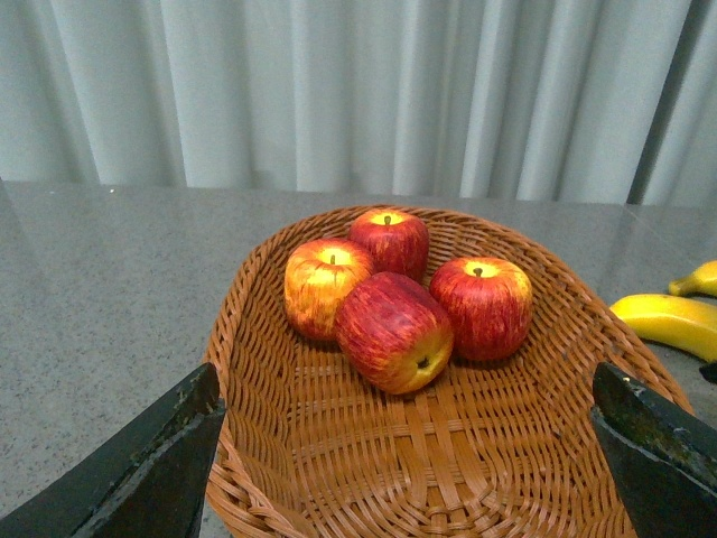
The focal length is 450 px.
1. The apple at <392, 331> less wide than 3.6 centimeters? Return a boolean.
False
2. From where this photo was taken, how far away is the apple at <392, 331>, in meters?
Its depth is about 0.254 meters.
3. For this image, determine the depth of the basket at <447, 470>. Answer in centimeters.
The camera is 23.9 centimeters from the basket at <447, 470>.
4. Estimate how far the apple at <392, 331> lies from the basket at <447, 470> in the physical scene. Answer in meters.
Best guess: 0.080 meters.
